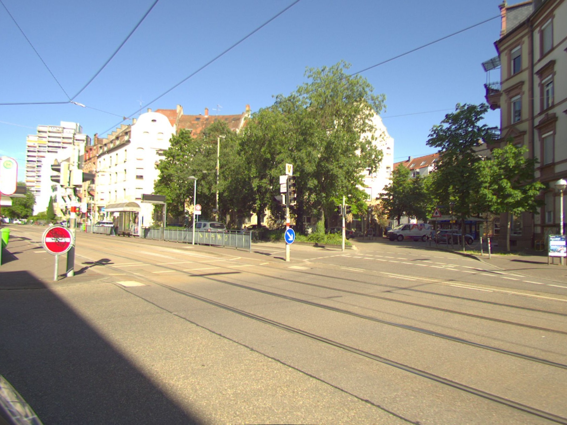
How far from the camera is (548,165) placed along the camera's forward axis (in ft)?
76.0

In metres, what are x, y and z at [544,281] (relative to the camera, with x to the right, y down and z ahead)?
(8.57, 2.19, 11.66)

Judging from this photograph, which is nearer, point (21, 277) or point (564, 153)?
point (21, 277)

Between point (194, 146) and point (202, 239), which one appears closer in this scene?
point (202, 239)

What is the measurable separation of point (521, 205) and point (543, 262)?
12.6ft

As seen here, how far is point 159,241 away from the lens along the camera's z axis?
2564cm

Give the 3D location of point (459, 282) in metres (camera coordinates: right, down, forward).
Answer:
(5.04, 1.94, 10.18)

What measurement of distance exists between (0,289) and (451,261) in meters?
17.6

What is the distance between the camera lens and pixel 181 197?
137 feet

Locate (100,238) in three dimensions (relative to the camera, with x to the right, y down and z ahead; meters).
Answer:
(-17.62, 2.43, 33.97)

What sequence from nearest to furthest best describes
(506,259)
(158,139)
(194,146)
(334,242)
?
(506,259), (334,242), (194,146), (158,139)

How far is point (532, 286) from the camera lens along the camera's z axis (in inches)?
387

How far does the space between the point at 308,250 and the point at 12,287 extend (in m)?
18.3

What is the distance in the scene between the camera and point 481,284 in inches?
383

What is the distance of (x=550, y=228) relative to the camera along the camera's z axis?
2195 centimetres

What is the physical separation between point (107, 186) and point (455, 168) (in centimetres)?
6486

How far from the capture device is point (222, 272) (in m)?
11.6

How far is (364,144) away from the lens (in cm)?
2751

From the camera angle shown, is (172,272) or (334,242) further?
(334,242)

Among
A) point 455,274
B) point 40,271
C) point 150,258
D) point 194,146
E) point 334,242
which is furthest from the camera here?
point 194,146

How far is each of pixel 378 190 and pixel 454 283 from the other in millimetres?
45868

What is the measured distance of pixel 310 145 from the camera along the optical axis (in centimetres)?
2358

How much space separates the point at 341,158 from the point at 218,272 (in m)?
14.7
